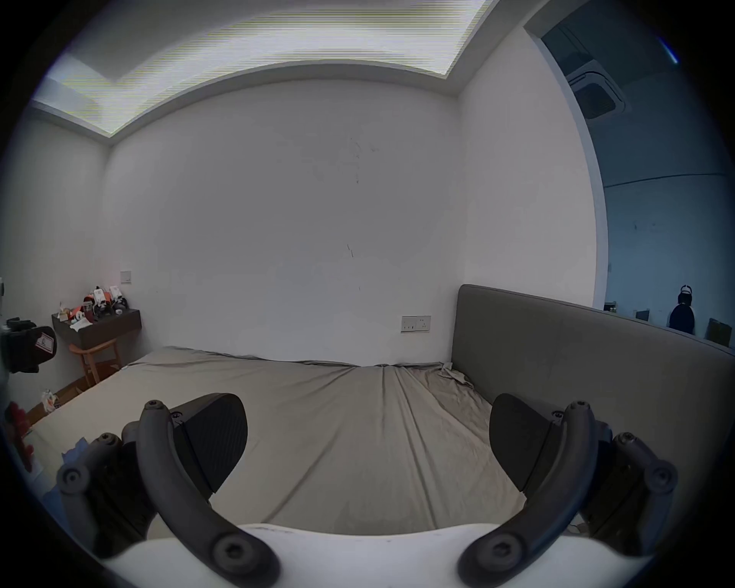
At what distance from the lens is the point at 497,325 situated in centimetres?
81.8

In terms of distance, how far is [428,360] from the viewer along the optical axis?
1280 mm

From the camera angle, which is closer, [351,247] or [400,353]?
[351,247]

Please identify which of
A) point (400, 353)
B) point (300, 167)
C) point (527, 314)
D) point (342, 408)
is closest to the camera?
point (527, 314)

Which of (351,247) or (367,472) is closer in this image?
(367,472)

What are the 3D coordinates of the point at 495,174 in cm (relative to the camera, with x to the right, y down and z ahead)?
(65.5, -61.6, 88.1)

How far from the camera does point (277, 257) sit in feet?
3.642

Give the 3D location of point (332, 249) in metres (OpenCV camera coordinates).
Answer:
(-0.185, -0.243, 1.134)

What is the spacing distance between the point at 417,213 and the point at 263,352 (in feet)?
3.963

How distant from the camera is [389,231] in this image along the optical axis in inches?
45.25

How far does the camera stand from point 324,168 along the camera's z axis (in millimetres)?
1063

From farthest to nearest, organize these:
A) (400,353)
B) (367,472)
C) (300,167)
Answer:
(400,353) → (300,167) → (367,472)

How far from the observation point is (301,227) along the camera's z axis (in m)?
1.101

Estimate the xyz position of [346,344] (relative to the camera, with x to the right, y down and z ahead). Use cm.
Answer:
(-11.7, 28.3, 121.7)

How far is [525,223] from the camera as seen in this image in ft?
2.417

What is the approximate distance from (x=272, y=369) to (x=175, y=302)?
2.688ft

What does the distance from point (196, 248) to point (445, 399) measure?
1.597 m

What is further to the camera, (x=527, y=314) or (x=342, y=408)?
(x=342, y=408)

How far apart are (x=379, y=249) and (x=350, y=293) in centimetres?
28.5

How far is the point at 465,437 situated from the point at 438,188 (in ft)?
4.079

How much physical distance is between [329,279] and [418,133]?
103.7 centimetres

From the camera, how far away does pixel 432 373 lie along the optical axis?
1.133 meters

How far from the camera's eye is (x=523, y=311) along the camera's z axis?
66.0 centimetres
